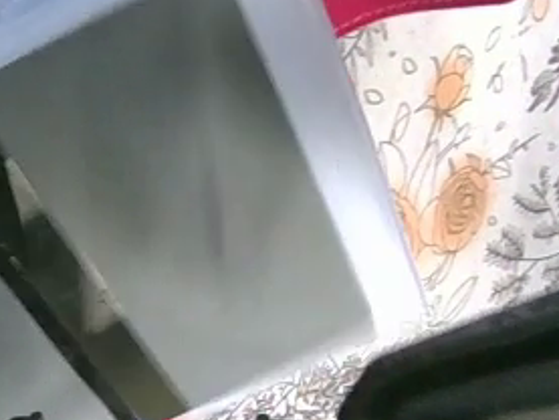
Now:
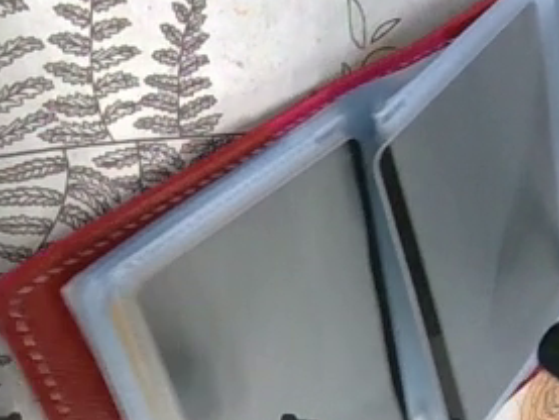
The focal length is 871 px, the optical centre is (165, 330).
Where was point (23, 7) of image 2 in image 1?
out of view
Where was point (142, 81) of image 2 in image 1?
out of view
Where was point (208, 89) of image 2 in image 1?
out of view
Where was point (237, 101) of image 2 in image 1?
out of view
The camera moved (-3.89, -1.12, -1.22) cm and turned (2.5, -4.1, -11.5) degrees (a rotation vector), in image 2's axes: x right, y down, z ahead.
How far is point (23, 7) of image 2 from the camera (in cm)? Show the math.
Match in image 1: out of view, so can't triangulate
Depth by eye ≈ 12.6 cm
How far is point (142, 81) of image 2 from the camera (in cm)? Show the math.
Match in image 1: out of view, so can't triangulate
Depth by eye ≈ 14.0 cm
